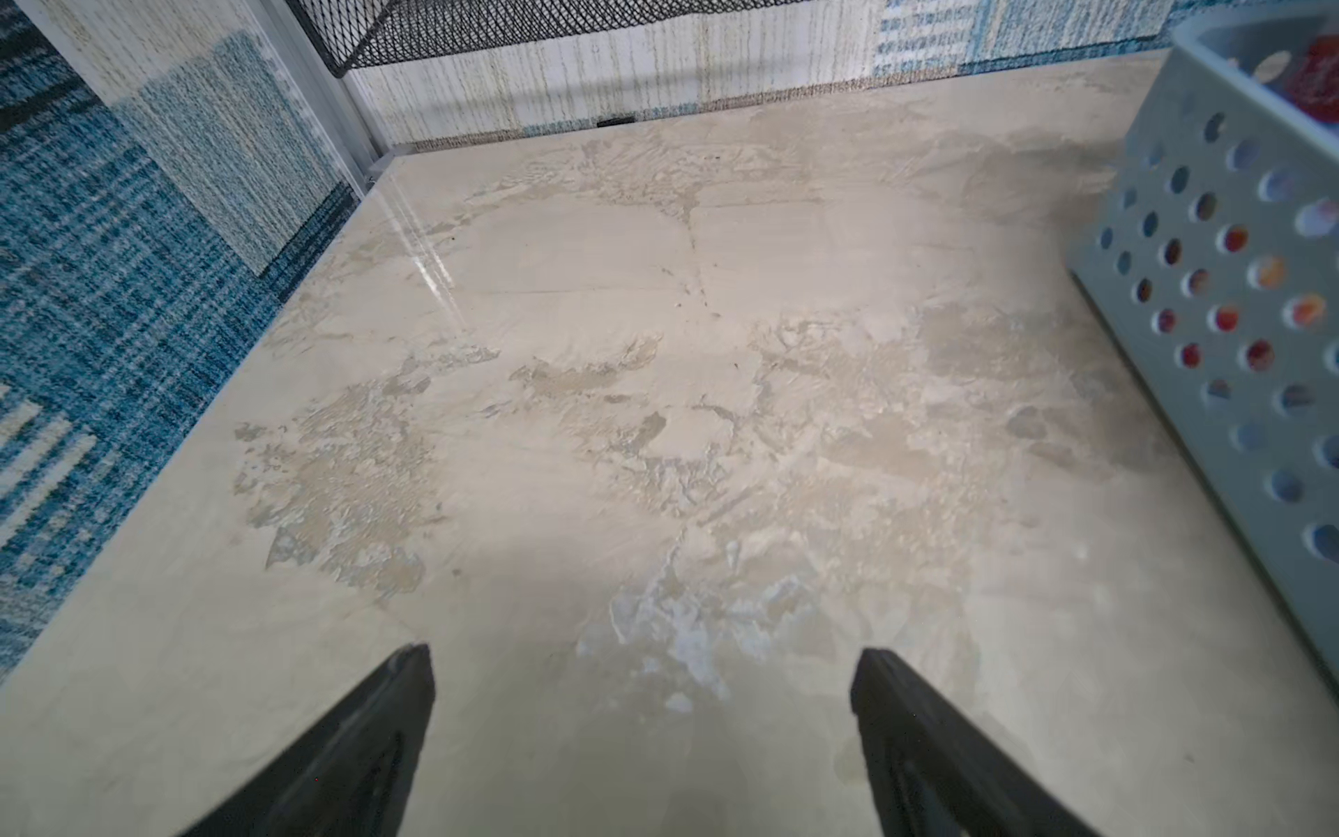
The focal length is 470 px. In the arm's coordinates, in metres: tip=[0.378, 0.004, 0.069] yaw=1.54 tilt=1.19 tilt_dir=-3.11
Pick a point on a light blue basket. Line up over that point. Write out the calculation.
Light blue basket: at (1206, 266)
Spot straight below the gripper: (681, 724)
Offset right in the image ≈ 0.169 m
Offset up in the image ≈ 0.099 m
Image right, in the arm's axes = (cos(yaw), sin(yaw)) = (cos(1.54), sin(1.54)) = (0.031, 1.000)
Image up, in the arm's axes = (-sin(yaw), cos(yaw)) = (-1.000, 0.031)
Move = offset right * image right + offset up * image up = 0.169 * (0.031, 1.000) + 0.099 * (-1.000, 0.031) = (-0.094, 0.172) m
Goal = tip + move = (0.378, 0.004) + (-0.094, 0.172) = (0.284, 0.176) m
Distance to move = sqrt((-0.094)^2 + 0.172^2) = 0.196 m
Lined up before moving (within 0.02 m)? 0.196 >= 0.02, so no
